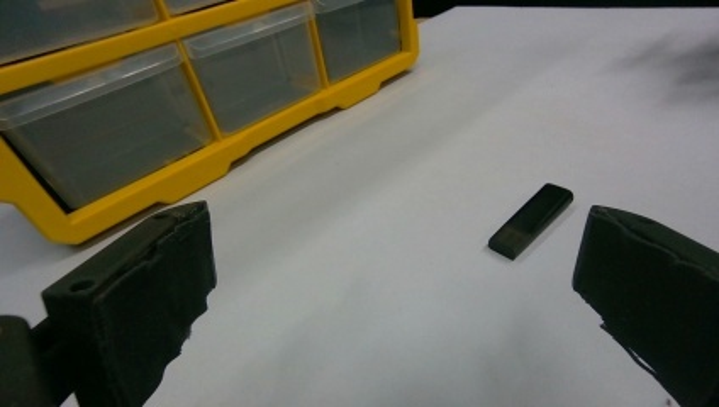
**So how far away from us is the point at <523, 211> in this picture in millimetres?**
211 mm

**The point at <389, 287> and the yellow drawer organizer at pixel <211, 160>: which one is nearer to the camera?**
The point at <389, 287>

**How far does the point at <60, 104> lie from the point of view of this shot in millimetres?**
224 mm

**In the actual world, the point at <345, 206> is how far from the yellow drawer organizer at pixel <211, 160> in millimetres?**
125 mm

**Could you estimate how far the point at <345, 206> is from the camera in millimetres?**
254 mm

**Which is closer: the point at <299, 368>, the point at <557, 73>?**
The point at <299, 368>

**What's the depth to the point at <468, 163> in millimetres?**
271 mm

